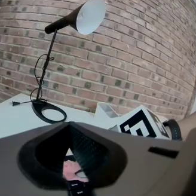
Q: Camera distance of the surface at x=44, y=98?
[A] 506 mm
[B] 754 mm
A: [A] 506 mm
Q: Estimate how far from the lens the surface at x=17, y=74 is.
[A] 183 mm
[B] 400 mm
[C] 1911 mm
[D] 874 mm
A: [B] 400 mm
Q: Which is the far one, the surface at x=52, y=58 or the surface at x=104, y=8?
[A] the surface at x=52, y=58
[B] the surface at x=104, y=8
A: [A] the surface at x=52, y=58
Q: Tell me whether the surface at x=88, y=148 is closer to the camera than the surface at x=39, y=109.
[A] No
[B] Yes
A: [B] Yes
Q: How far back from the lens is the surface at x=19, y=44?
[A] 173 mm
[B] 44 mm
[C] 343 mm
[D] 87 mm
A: [C] 343 mm
